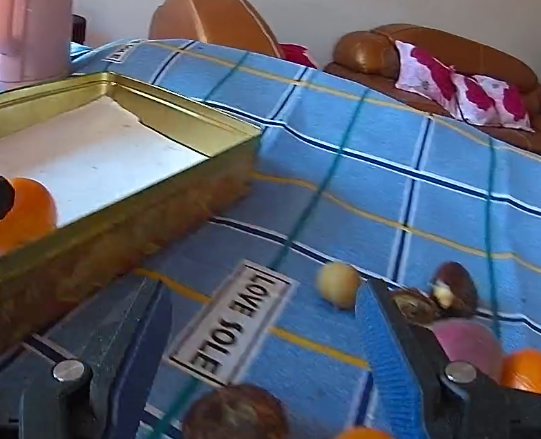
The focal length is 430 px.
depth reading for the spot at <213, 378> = 7.4 inches
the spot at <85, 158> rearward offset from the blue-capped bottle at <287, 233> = not in frame
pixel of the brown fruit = <235, 429>
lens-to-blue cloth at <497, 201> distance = 14.6 inches
